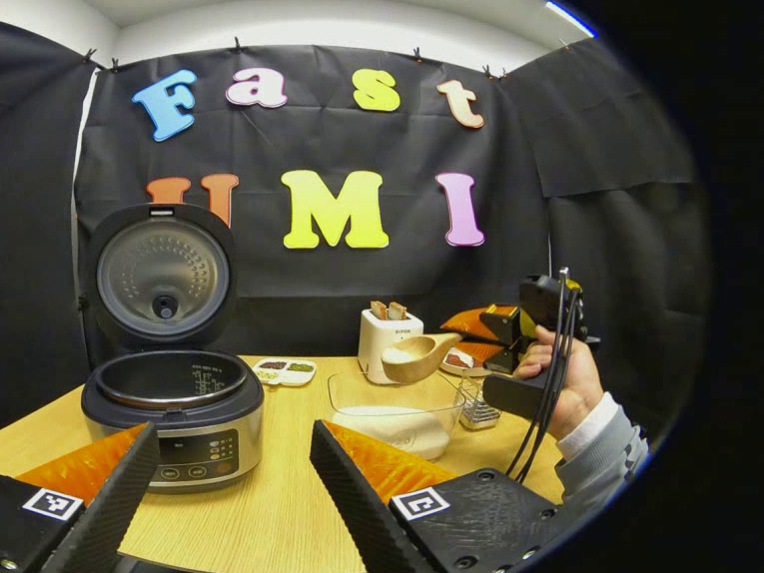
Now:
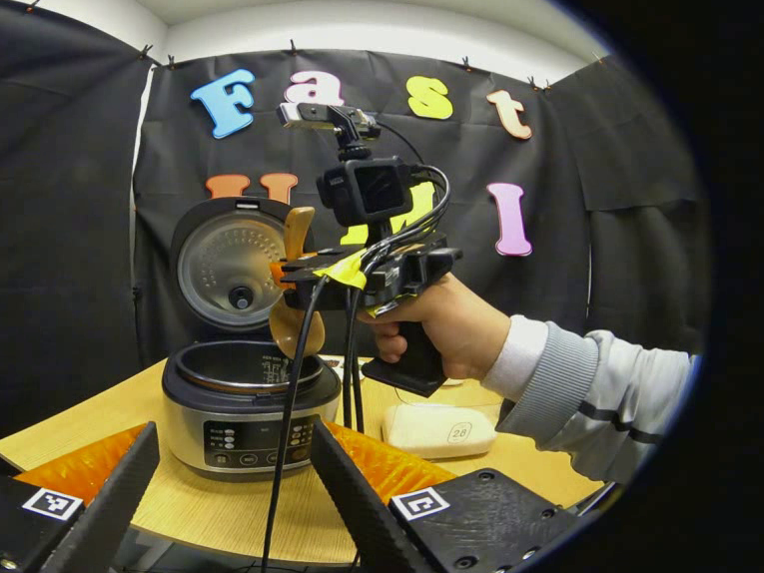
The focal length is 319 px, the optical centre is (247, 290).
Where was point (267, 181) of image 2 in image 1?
[208, 182]
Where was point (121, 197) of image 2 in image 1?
[62, 205]
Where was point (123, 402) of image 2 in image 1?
[65, 415]
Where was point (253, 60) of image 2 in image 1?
[196, 60]
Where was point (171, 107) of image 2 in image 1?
[113, 111]
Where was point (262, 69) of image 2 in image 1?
[205, 68]
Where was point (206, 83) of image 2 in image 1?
[148, 85]
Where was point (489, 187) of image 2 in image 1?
[438, 177]
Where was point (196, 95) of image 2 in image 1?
[137, 98]
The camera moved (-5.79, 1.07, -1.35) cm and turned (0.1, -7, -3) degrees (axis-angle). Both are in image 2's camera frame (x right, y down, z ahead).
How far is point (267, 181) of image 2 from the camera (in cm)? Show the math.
In image 1: (208, 182)
Lens distortion: too large to triangulate
Estimated depth ≈ 98.4 cm
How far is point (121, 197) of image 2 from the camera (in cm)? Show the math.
In image 1: (62, 205)
Lens distortion: too large to triangulate
Estimated depth ≈ 103.3 cm
